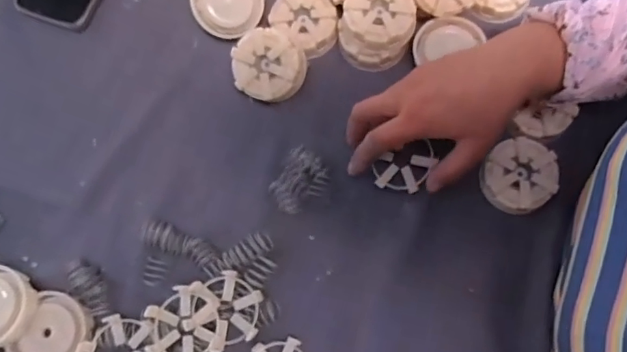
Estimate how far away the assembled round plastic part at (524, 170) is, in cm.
45.0
